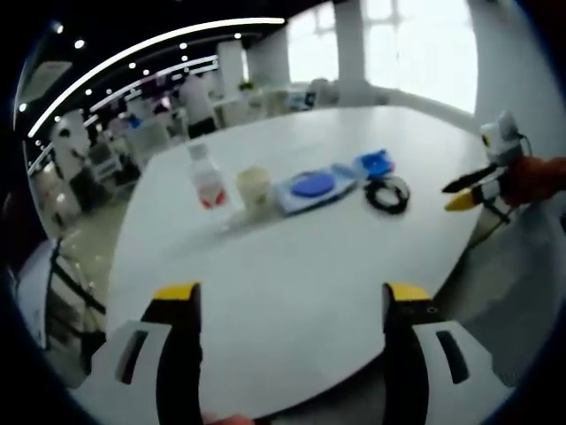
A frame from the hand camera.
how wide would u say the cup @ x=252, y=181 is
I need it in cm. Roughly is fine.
Approximately 6 cm.

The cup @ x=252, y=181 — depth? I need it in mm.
Maybe 336 mm.

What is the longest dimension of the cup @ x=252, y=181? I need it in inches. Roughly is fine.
About 4 in.

